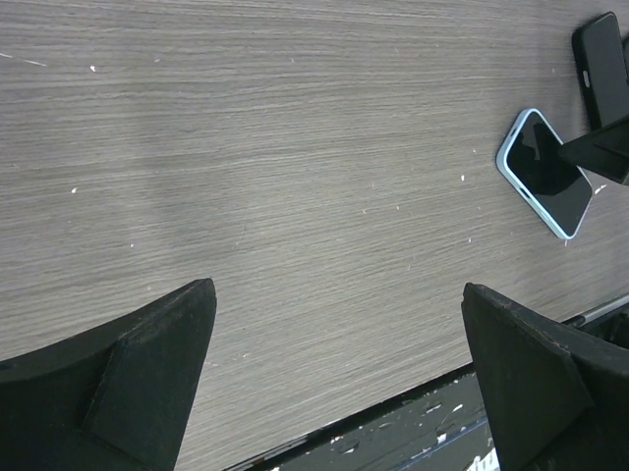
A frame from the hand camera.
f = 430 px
The light blue phone case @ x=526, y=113 lies roughly 0.365m from the fingertips.
